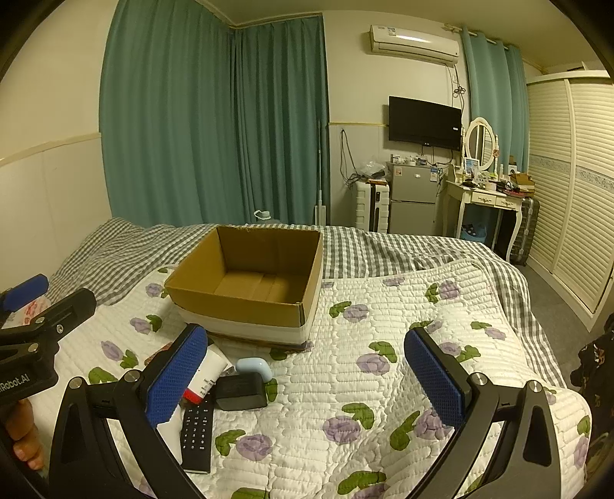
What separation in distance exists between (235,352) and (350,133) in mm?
2154

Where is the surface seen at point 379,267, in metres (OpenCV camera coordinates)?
(0.160, 0.022, 0.507)

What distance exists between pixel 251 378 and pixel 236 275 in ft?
0.849

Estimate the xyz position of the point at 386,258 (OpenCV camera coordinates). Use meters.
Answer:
(0.185, 0.002, 0.532)

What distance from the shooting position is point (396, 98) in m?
1.671

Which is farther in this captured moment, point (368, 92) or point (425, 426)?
point (368, 92)

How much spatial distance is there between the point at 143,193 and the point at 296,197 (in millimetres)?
1521

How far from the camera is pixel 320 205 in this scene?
2347mm

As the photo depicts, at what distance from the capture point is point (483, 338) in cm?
25.5

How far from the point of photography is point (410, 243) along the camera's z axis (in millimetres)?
622

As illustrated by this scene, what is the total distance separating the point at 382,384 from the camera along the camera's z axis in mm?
277

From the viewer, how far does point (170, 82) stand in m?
1.049

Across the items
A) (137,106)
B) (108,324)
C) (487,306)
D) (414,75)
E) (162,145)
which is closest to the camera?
(108,324)

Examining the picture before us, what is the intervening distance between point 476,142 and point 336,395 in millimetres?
2469

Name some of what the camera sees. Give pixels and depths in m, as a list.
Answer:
- remote (197, 430): 0.209 m

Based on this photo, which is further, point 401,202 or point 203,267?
point 401,202

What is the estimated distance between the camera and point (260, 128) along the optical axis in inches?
82.98

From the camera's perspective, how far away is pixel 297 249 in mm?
454
